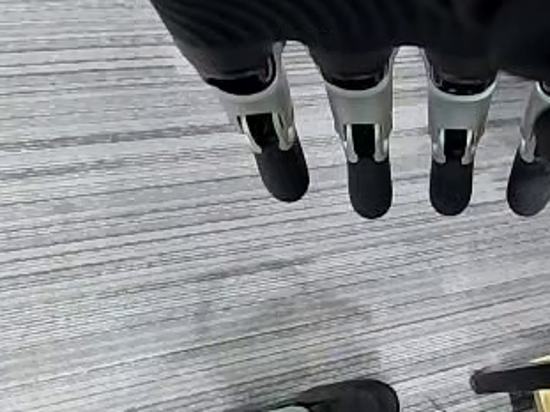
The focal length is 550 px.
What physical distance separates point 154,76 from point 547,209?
468 millimetres

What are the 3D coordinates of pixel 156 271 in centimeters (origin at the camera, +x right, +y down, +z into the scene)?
(-11.5, 6.8, 59.2)

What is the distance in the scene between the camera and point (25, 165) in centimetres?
62.9

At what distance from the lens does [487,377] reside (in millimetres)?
503

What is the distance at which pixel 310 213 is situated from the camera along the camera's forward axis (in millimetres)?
621

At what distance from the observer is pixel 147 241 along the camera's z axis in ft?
1.980

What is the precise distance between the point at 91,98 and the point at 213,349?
0.290 meters

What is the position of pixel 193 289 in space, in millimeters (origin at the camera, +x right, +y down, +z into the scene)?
(-81, 85, 585)

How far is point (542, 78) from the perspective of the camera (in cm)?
6.5

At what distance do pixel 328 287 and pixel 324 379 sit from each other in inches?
3.87

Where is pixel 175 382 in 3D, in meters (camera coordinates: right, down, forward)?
(-0.096, 0.172, 0.550)

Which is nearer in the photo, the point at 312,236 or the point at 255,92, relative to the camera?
the point at 255,92

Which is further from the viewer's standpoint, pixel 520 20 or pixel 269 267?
pixel 269 267

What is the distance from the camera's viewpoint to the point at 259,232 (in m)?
0.610

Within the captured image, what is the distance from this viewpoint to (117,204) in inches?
24.29

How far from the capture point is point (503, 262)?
0.604 metres

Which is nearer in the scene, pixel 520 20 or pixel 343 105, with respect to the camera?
pixel 520 20

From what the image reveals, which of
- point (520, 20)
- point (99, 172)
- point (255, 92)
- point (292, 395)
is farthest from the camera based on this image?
point (99, 172)

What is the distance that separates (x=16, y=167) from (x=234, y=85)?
54.1 cm

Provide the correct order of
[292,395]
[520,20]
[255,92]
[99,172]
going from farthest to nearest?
[99,172]
[292,395]
[255,92]
[520,20]

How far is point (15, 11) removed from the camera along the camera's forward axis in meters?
0.690

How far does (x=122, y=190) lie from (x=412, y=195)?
0.305 meters

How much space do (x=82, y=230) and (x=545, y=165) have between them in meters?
0.520
